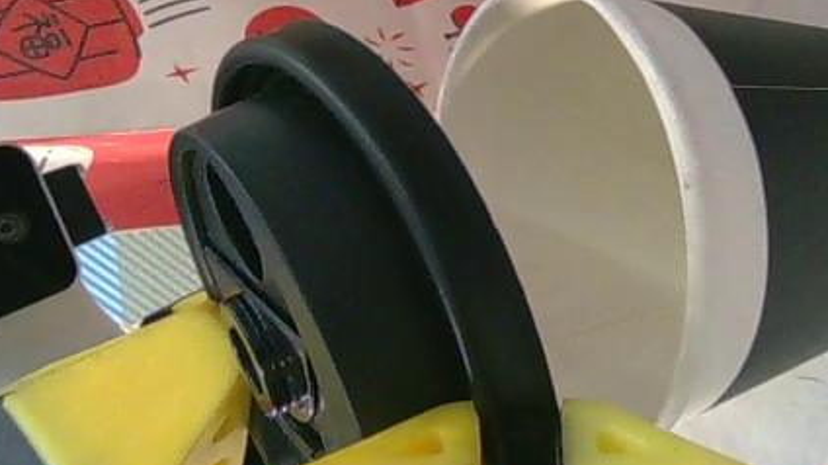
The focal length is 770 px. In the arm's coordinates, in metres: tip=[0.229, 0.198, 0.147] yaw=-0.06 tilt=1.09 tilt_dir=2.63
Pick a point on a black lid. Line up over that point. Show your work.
Black lid: at (352, 210)
Spot straight below the gripper: (716, 391)
Offset right in the image ≈ -0.013 m
Offset up in the image ≈ 0.028 m
Image right, in the arm's axes = (cos(yaw), sin(yaw)) = (cos(-0.06), sin(-0.06)) = (0.998, -0.060)
Image up, in the arm's axes = (-sin(yaw), cos(yaw)) = (0.060, 0.998)
Move = offset right × image right + offset up × image up = -0.013 × (0.998, -0.060) + 0.028 × (0.060, 0.998) = (-0.011, 0.029) m
Goal = tip + move = (0.229, 0.198) + (-0.011, 0.029) = (0.218, 0.227) m
Length of the move = √((-0.011)² + 0.029²) = 0.031 m
Lined up to begin with (within 0.02 m)? 0.031 ≥ 0.02, so no
